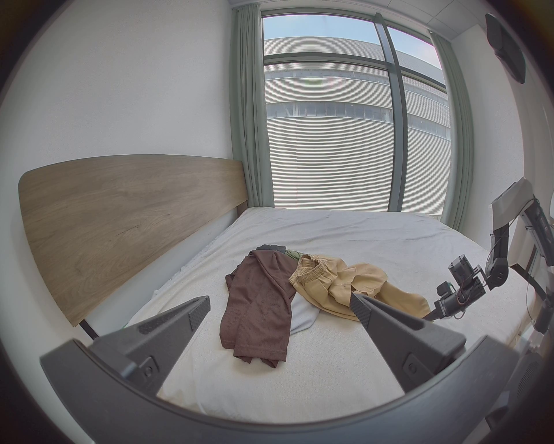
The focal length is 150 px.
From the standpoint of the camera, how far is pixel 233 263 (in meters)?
0.625

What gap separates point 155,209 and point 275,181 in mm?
1192

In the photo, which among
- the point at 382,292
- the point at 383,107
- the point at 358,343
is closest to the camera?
the point at 358,343

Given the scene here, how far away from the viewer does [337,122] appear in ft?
4.132

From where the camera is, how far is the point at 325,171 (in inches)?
56.46

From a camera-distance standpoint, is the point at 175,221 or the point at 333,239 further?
the point at 333,239

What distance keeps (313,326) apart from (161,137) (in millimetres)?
942

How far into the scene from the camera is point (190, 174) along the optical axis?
2.251ft

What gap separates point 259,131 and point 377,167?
1.246m

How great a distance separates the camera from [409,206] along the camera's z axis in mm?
1323

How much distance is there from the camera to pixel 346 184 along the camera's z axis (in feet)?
4.748

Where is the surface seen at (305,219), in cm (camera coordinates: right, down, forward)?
(22.3, -2.2, 116.1)

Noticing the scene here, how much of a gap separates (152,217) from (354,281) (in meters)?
0.745

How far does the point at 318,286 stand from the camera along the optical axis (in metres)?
0.418

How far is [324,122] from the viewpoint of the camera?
4.194 ft

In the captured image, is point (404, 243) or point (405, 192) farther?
point (405, 192)

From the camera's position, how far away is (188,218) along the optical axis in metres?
0.676

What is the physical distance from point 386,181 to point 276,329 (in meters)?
1.748

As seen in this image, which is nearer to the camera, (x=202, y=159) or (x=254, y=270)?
(x=254, y=270)

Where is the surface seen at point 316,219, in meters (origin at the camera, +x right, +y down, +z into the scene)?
(0.314, -0.022, 1.157)

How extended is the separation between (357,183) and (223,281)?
152.0 centimetres

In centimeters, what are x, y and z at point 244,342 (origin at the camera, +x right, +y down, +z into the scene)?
(-7.2, 26.3, 27.0)

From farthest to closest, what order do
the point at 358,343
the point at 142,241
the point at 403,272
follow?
the point at 403,272, the point at 142,241, the point at 358,343
